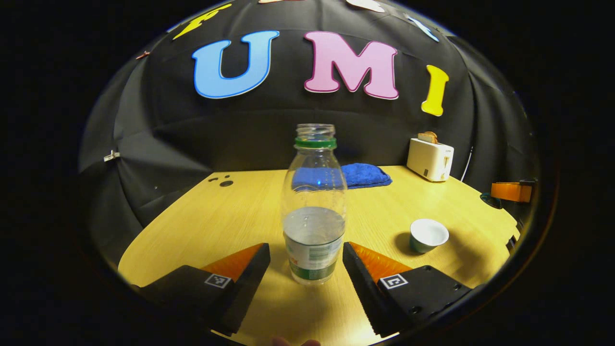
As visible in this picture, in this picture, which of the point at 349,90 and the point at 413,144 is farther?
the point at 413,144

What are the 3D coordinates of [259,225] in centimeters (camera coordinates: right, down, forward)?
(-11.1, 12.2, 30.9)

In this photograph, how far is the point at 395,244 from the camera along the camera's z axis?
0.237 m

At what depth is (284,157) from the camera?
550 millimetres

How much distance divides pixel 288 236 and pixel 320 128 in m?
0.107

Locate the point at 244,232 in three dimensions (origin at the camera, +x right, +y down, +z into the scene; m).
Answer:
(-0.137, 0.133, 0.281)

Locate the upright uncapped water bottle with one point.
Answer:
(314, 207)

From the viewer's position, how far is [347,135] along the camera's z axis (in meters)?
0.519

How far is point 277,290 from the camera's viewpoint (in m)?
0.159

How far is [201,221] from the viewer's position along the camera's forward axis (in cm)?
29.7

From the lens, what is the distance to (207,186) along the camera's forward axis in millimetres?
487

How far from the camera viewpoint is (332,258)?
0.460ft

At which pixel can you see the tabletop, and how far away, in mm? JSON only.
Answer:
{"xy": [230, 216], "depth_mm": 331}

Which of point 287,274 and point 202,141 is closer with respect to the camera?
point 287,274

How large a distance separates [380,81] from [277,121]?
1.321 ft

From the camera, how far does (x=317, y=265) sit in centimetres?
13.6

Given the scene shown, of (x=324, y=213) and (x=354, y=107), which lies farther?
(x=354, y=107)

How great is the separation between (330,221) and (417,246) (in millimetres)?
199

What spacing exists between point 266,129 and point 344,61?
1.258ft
